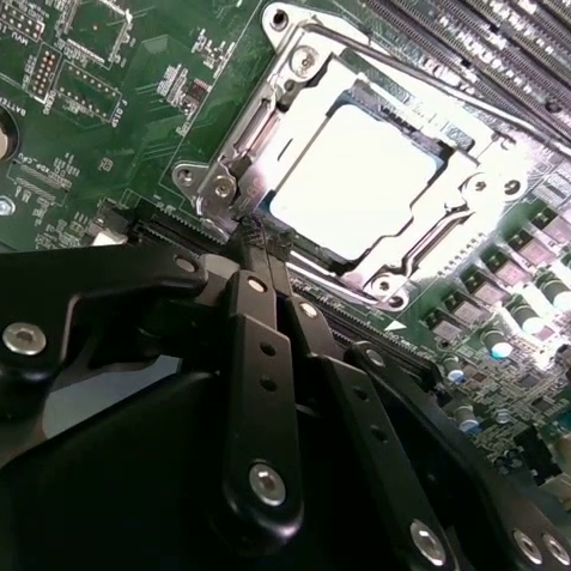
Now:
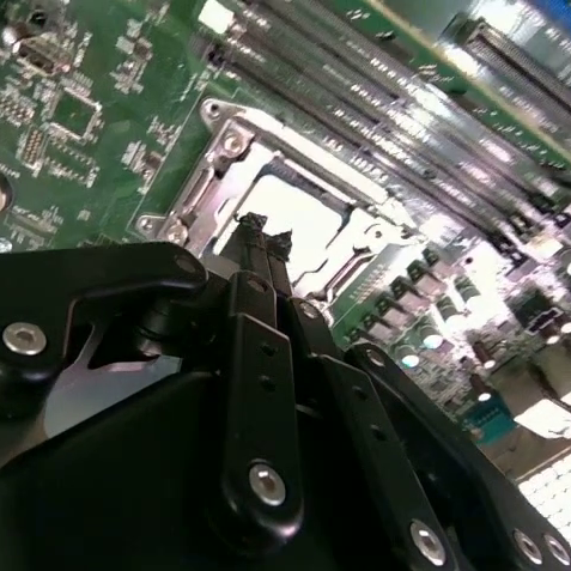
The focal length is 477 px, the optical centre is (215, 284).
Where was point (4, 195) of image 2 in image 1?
[6, 138]
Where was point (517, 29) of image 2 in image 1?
out of view
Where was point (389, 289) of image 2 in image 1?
[481, 259]
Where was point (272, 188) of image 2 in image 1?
[350, 124]
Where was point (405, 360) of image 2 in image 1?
[495, 349]
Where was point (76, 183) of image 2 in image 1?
[97, 122]
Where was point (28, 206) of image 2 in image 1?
[36, 153]
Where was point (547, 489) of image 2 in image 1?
out of view
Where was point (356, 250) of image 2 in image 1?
[448, 208]
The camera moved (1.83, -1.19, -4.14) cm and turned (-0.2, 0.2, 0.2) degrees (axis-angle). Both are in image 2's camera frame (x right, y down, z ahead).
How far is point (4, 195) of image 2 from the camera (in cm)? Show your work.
Same point in image 1: (6, 138)
Lens distortion: small
Corrected for the turn = (6, 138) rotated by (0.2, -0.2, -0.2) degrees = (3, 137)
Disparity in y = 137 - 195 = -58 px
Pixels from centre = 137 - 284 = -147 px
Depth = (focal length × move down - pixels from centre × move ahead) / disparity = (477 × (-1.19) - (-147) × (-4.14)) / (-58) = (-567.63 - 608.58) / (-58) = -1176.21 / (-58) = 20.3 cm
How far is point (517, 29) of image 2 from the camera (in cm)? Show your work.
Same point in image 1: out of view, so can't triangulate
Depth ≈ 15.6 cm
